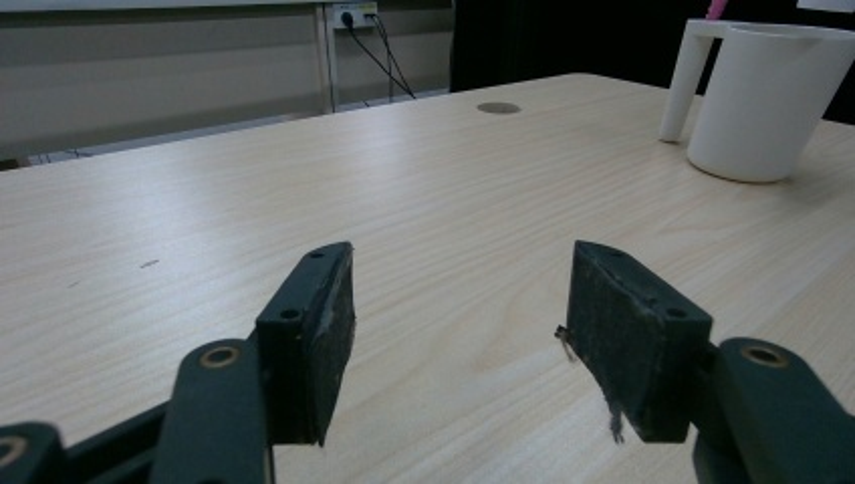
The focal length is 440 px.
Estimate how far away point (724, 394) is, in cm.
6.1
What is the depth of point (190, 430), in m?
0.053
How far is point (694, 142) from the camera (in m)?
0.340
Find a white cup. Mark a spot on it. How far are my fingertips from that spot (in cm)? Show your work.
Where the fingertips would meet: at (465, 271), depth ≈ 11.4 cm
White cup: at (781, 63), depth ≈ 27.3 cm
Ahead = object depth - fingertip depth = 27.3 - 11.4 = 15.9 cm
Right of the fingertips ≈ 21.3 cm
Down from the fingertips ≈ -12.0 cm
Total distance = √(ahead² + right² + down²) = √(15.9² + 21.3² + (-12.0)²) = 29.2 cm
